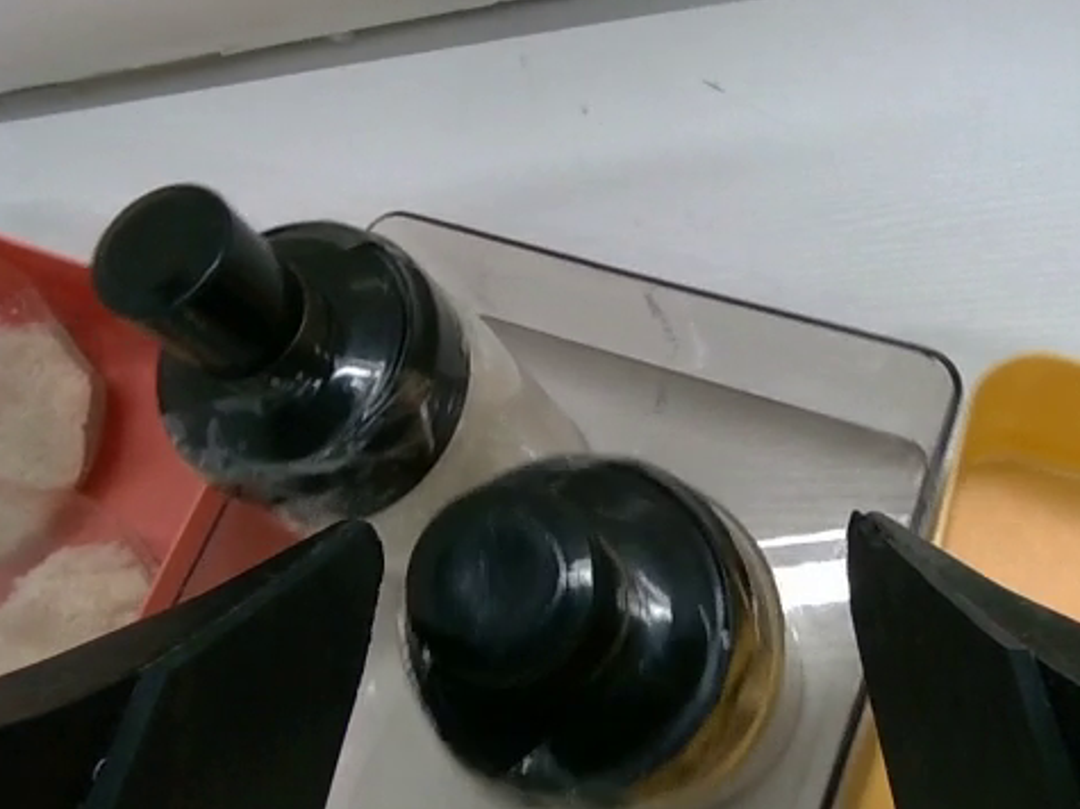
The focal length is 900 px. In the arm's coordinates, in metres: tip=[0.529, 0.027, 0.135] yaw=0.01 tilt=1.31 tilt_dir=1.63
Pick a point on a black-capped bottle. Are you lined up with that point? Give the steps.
Black-capped bottle: pixel (596, 628)
Going straight down, the gripper lands at: (611, 536)
Gap right in the image: about 0.004 m
Gap up in the image: about -0.019 m
Image right, in the arm's axes = (cos(yaw), sin(yaw)) = (cos(0.01), sin(0.01)) = (1.000, 0.010)
Image up, in the arm's axes = (-sin(yaw), cos(yaw)) = (-0.010, 1.000)
Move = gap right * image right + gap up * image up = 0.004 * (1.000, 0.010) + (-0.019) * (-0.010, 1.000) = (0.004, -0.019) m
Goal = tip + move = (0.529, 0.027) + (0.004, -0.019) = (0.533, 0.008) m
Distance to move = sqrt(0.004^2 + (-0.019)^2) = 0.019 m
Lined up (within 0.02 m)? 0.019 < 0.02, so yes
